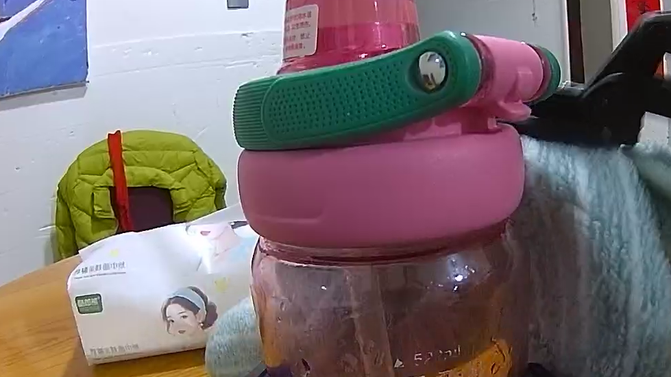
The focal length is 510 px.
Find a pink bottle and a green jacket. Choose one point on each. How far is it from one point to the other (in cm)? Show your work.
Pink bottle: at (389, 290), depth ≈ 11.1 cm
Green jacket: at (164, 160), depth ≈ 121.0 cm
Gap in the image plane ≈ 68.5 cm
Depth gap = 121.0 - 11.1 = 109.9 cm
Distance = sqrt(gap in the image plane^2 + depth gap^2) = sqrt(68.5^2 + 109.9^2) = 129.5 cm
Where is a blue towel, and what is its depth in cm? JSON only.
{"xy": [644, 243], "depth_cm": 12.2}
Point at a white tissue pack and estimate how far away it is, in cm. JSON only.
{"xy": [146, 293], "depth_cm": 28.3}
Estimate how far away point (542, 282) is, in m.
0.130
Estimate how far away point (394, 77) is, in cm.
9.1
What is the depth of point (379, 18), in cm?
10.4
